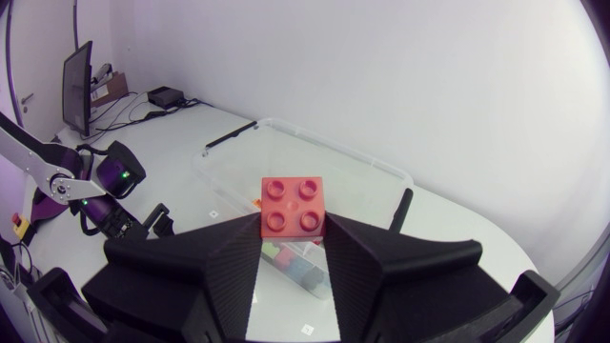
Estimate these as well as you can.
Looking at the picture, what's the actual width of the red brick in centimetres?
2.9 centimeters.
